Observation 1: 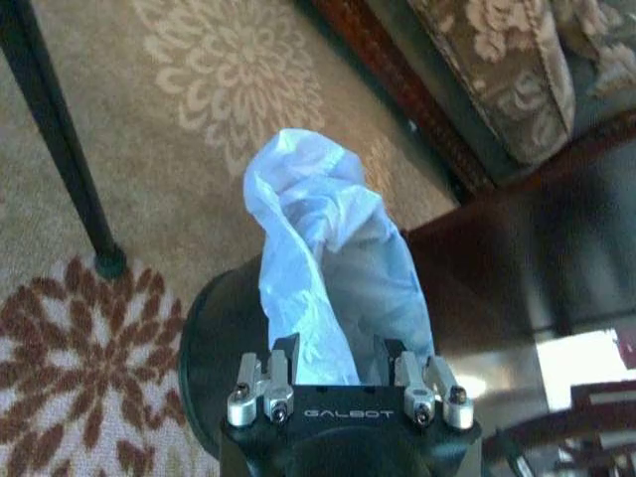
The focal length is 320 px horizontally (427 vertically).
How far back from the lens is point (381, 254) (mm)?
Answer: 433 millimeters
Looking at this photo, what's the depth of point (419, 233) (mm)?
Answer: 823 millimeters
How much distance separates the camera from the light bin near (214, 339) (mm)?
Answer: 420 millimeters
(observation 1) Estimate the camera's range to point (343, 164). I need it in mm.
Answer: 379 millimeters
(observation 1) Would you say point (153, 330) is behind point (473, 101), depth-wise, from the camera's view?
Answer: No
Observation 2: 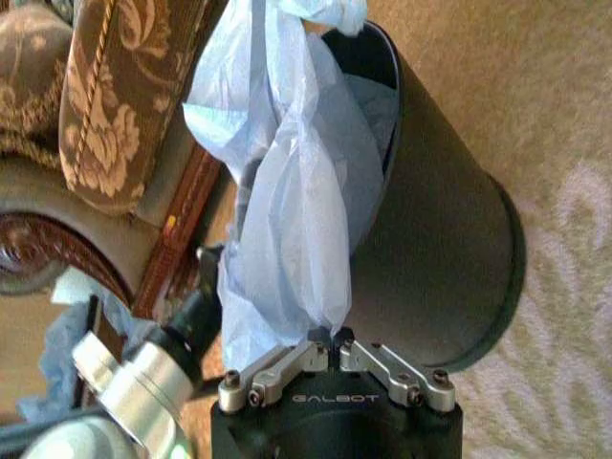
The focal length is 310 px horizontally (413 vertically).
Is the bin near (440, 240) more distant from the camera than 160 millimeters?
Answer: Yes
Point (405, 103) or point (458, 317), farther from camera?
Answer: Point (458, 317)
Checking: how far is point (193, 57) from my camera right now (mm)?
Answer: 732 millimeters
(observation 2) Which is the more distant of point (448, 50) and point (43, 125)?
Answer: Point (43, 125)
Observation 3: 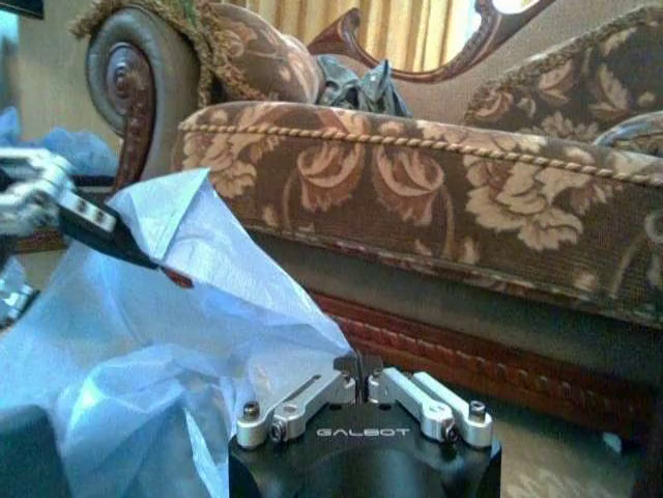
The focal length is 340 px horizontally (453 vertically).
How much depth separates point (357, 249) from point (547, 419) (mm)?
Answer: 120 millimeters
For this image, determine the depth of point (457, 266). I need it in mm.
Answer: 607 millimeters
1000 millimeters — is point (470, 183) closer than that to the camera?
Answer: Yes
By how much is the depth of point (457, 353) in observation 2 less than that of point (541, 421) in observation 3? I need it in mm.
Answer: 416 millimeters
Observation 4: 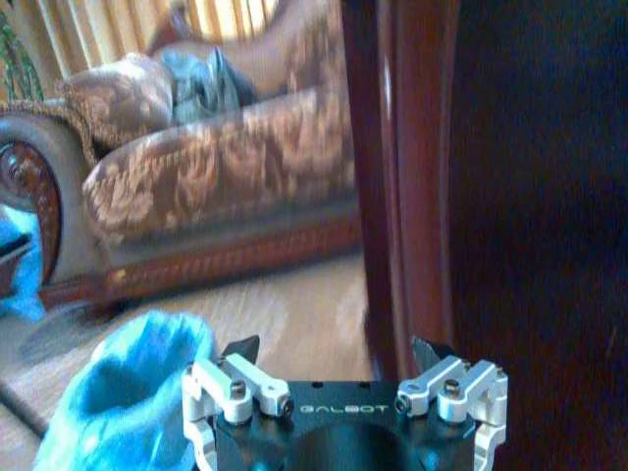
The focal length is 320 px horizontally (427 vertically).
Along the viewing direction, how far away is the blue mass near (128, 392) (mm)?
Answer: 571 millimeters
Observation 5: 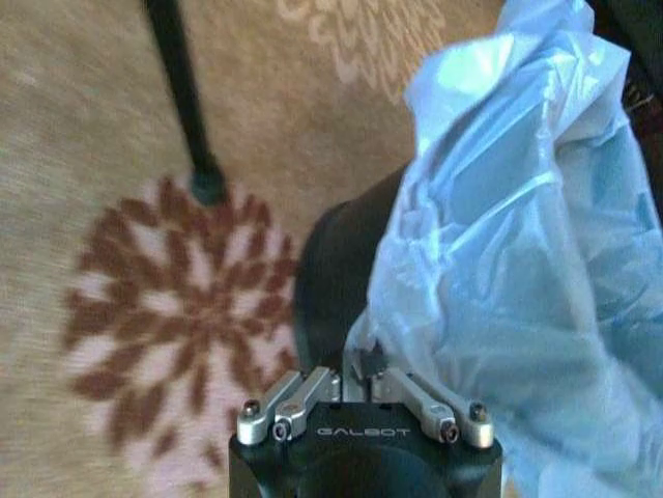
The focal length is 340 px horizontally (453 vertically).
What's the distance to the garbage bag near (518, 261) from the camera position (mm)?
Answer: 199 millimeters
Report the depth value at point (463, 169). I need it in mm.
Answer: 224 millimeters
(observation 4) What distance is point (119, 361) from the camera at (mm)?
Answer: 564 millimeters
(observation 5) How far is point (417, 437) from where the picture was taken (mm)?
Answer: 126 millimeters
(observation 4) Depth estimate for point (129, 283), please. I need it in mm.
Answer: 1140 millimeters
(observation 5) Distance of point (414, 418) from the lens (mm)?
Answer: 135 millimeters
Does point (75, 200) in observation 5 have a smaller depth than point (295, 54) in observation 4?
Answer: Yes
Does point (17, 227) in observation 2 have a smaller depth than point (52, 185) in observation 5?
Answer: No
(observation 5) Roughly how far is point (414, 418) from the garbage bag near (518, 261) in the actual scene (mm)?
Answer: 109 millimeters
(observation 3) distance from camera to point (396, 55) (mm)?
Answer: 2139 millimeters
